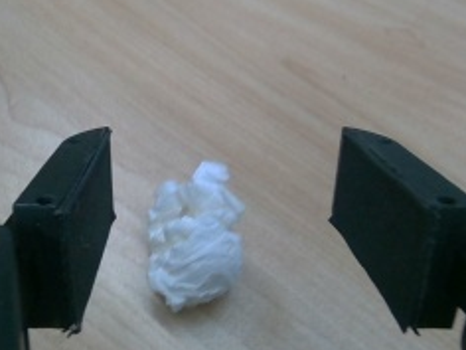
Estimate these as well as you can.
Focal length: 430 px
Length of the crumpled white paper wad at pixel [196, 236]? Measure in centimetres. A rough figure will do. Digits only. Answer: 4
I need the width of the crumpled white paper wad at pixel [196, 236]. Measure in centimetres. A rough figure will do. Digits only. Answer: 3
